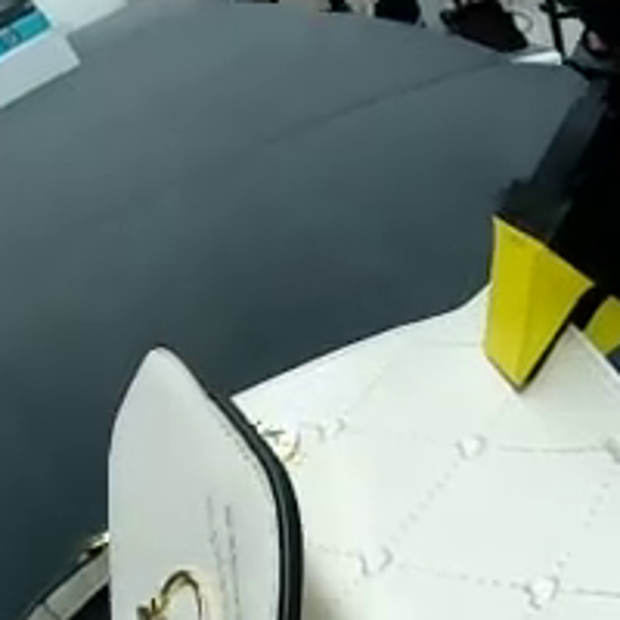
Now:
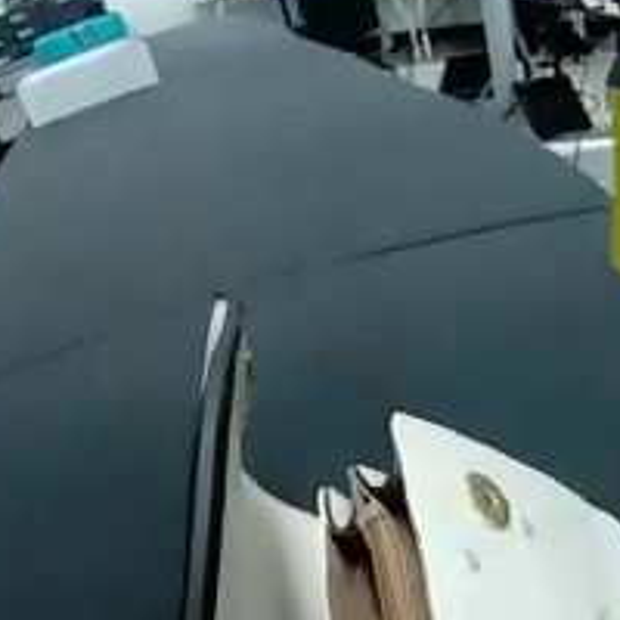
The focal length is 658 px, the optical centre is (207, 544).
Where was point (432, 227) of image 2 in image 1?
[319, 114]
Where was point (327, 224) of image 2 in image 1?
[216, 135]
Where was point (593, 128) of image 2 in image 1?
[530, 46]
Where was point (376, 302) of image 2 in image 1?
[257, 184]
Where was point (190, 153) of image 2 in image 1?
[99, 112]
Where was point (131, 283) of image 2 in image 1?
[32, 229]
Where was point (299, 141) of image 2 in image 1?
[200, 77]
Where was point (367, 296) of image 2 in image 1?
[248, 181]
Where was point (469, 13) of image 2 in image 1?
out of view
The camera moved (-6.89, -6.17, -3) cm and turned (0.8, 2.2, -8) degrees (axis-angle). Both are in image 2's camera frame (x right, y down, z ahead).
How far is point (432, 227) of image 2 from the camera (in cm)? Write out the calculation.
In image 1: (319, 114)
Lens distortion: too large to triangulate
Depth by eye ≈ 48.7 cm
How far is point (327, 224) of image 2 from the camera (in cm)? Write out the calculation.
In image 1: (216, 135)
Lens distortion: too large to triangulate
Depth by eye ≈ 53.4 cm
